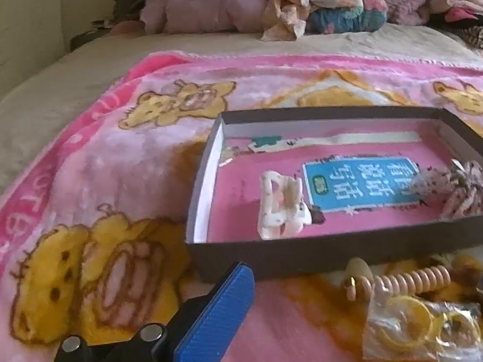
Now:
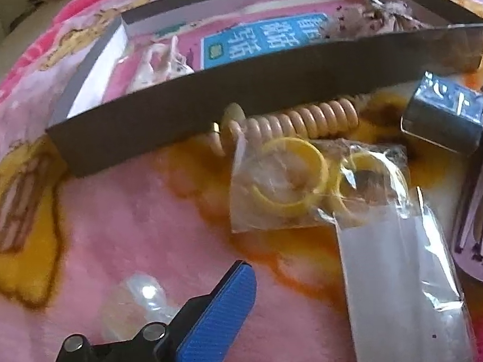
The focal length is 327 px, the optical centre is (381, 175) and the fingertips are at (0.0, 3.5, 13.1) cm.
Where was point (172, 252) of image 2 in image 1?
out of view
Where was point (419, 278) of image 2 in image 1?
out of view
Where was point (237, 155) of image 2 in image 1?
[370, 306]
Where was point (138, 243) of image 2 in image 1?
[279, 356]
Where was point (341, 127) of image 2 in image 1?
[438, 286]
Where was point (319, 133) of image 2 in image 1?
[423, 290]
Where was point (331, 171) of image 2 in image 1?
[436, 325]
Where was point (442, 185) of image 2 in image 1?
out of view
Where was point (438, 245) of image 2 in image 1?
out of view
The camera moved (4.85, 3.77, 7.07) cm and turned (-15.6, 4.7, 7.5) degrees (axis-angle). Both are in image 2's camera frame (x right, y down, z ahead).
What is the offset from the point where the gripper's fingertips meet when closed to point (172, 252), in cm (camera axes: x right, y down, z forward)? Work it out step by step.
Match in image 1: out of view, so can't triangulate
Estimated depth ≈ 12.0 cm
Right of the camera ≈ -9.2 cm
Down from the camera ≈ 3.4 cm
Offset = (right, down, depth) - fingertips = (-9.2, 3.4, 12.0) - (0.0, 3.5, 13.1) = (-9.2, -0.1, -1.1) cm
Between the fingers? no
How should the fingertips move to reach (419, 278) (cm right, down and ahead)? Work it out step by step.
Match in image 1: out of view, so can't triangulate
Estimated depth ≈ 11.2 cm
Right of the camera ≈ 1.4 cm
Down from the camera ≈ 3.7 cm
Offset = (right, down, depth) - fingertips = (1.4, 3.7, 11.2) - (0.0, 3.5, 13.1) = (1.4, 0.2, -1.9) cm
Between the fingers? yes
